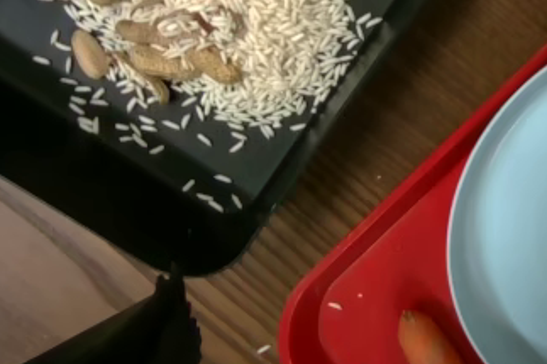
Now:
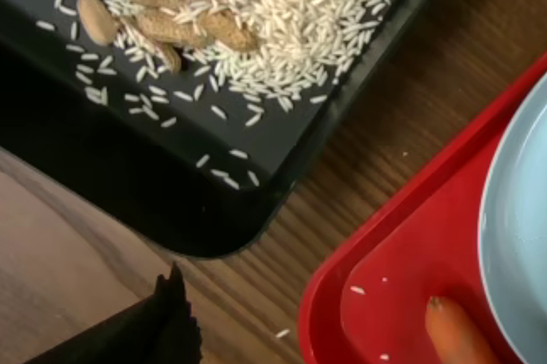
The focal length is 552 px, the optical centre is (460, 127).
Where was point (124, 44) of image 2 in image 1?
[116, 77]
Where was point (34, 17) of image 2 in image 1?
[31, 53]
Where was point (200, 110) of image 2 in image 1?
[187, 138]
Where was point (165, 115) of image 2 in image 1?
[153, 143]
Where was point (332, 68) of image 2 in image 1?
[311, 98]
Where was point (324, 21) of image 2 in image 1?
[303, 55]
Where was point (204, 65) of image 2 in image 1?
[190, 96]
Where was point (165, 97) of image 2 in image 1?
[153, 126]
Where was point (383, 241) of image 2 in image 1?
[359, 259]
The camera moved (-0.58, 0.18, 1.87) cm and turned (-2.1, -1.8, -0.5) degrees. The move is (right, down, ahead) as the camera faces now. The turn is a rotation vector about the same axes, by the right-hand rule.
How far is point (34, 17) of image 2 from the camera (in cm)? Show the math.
Match in image 1: (31, 53)
Lens distortion: too large to triangulate
Estimated depth ≈ 20.4 cm
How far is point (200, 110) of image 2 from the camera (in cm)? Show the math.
Match in image 1: (187, 138)
Lens distortion: small
With the camera's turn undone = (187, 138) rotated by (2.1, 1.8, 0.5) degrees = (208, 115)
Disparity in x = 208 - 200 = 8 px, too small to triangulate
Estimated depth ≈ 21.4 cm
